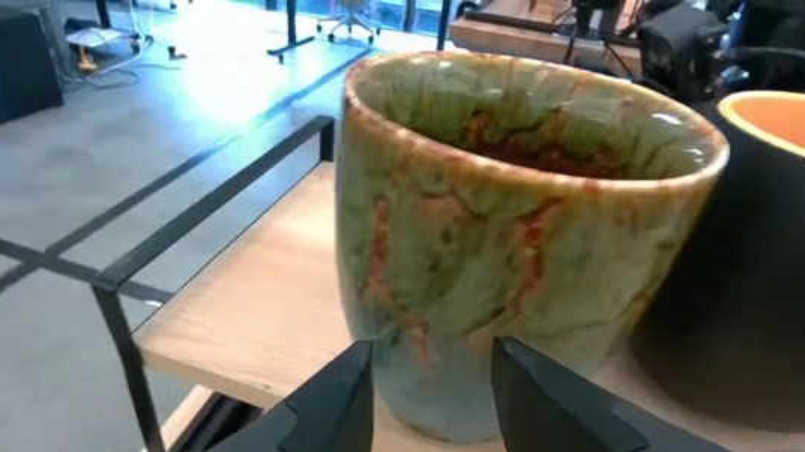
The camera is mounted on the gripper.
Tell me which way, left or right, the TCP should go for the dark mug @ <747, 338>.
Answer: Right
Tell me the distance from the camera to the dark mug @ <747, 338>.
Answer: About 6 inches
